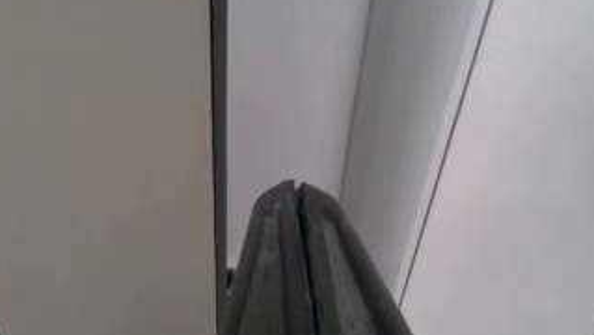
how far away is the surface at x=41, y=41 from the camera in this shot Approximately 43.5 cm
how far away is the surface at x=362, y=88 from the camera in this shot Approximately 76.8 cm
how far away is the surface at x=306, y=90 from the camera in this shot Approximately 78.2 cm
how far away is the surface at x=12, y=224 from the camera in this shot Approximately 52.8 cm
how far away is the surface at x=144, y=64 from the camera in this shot Approximately 45.4 cm
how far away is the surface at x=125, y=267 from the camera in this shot Approximately 57.4 cm
